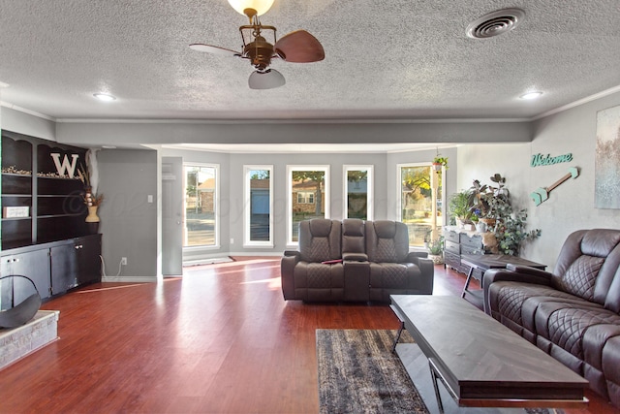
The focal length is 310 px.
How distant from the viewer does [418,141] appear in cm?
457

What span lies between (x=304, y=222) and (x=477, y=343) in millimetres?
3060

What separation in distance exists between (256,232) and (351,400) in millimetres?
5836

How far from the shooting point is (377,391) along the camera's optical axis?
2.26 meters

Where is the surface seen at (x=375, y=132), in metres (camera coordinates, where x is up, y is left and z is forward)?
(1.08, -0.95, 4.55)

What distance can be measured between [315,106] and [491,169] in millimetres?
3585

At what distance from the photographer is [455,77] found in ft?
9.58

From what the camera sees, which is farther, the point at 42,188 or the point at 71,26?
the point at 42,188

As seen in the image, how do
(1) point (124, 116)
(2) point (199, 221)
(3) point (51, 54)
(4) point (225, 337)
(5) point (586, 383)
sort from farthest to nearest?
1. (2) point (199, 221)
2. (1) point (124, 116)
3. (4) point (225, 337)
4. (3) point (51, 54)
5. (5) point (586, 383)

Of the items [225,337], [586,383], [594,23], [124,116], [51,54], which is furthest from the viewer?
[124,116]

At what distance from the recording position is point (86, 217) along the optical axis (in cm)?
512

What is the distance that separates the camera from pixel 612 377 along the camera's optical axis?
2.02 metres

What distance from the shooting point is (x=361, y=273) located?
4.06 m

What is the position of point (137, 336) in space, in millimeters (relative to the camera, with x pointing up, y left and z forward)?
(-1310, 1745, 3166)

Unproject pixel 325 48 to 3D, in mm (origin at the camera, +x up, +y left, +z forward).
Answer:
(1194, -114, 2373)

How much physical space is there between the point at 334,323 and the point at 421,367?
1.16m

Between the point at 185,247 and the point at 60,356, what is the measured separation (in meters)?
4.32

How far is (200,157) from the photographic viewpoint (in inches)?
282

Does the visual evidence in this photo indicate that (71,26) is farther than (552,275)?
No

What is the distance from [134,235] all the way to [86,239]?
66cm

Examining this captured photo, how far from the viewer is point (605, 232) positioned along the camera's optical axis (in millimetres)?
3025

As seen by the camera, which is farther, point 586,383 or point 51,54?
point 51,54

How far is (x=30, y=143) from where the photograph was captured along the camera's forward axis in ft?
14.1
